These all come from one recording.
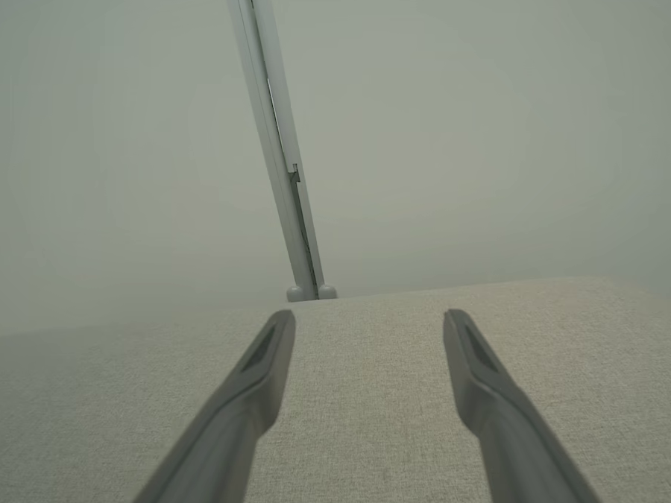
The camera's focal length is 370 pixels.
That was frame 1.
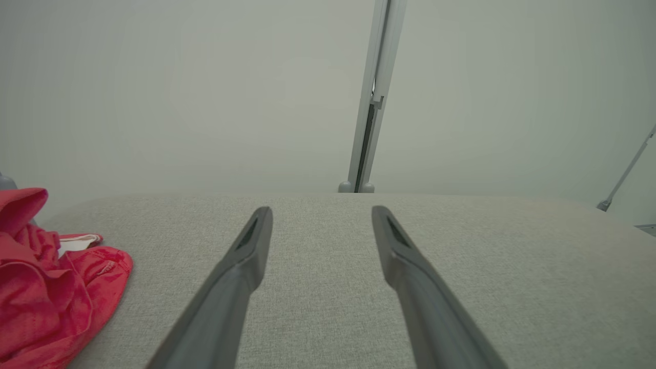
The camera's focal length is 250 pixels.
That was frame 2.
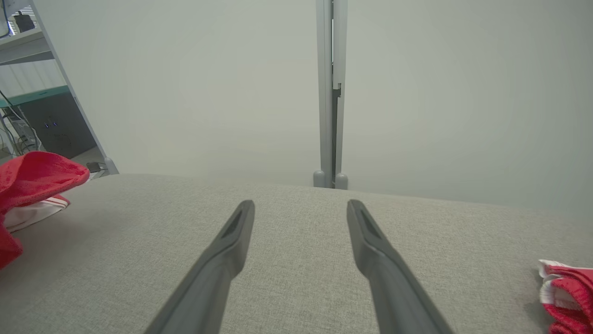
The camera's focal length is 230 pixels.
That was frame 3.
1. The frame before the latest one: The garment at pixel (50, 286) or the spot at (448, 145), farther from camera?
spot at (448, 145)
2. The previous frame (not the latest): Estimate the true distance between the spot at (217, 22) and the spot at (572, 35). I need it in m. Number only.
0.939
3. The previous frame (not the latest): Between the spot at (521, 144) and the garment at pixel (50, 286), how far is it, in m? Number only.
1.077
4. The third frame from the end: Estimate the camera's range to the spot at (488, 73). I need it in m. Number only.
0.633
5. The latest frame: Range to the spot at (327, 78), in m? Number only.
0.605
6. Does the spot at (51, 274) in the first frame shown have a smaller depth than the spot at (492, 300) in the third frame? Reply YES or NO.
NO
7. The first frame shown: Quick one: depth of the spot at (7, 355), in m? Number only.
0.490
